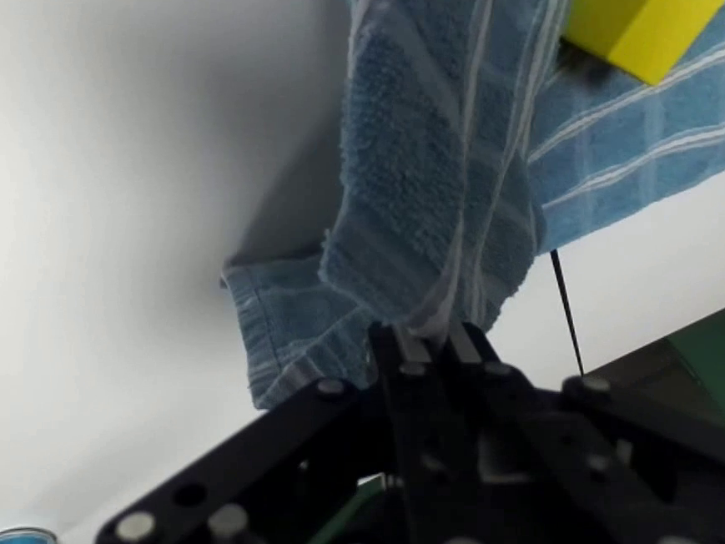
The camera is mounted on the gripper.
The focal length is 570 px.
**Question:** Which object lies further away from the lens, the surface at 640,117 or the surface at 88,77?
(A) the surface at 88,77 (B) the surface at 640,117
**Answer:** B

**Question:** Length of the straight line joining the surface at 88,77 and the surface at 609,138?
(A) 68 cm (B) 32 cm (C) 144 cm
**Answer:** B

**Question:** Let me know the depth of the surface at 78,520.
(A) 89 cm (B) 232 cm (C) 55 cm (D) 144 cm
**Answer:** C

**Question:** What's the length of the vector from the surface at 36,364 to the surface at 78,520?
(A) 13 cm (B) 25 cm
**Answer:** B

**Question:** For this image, determine the depth of the surface at 85,7.
(A) 25 cm (B) 44 cm (C) 15 cm (D) 8 cm
**Answer:** A

**Question:** If I'm looking through this camera, how far away is the surface at 609,138?
(A) 39 cm (B) 271 cm (C) 142 cm (D) 74 cm
**Answer:** A

**Question:** In this image, which is closer: the surface at 36,364 or the surface at 344,26?
(A) the surface at 344,26 (B) the surface at 36,364
**Answer:** A

**Question:** Give an estimate of the distance between the surface at 640,117 and the surface at 344,26.
(A) 5 cm (B) 13 cm (C) 21 cm (D) 8 cm
**Answer:** C

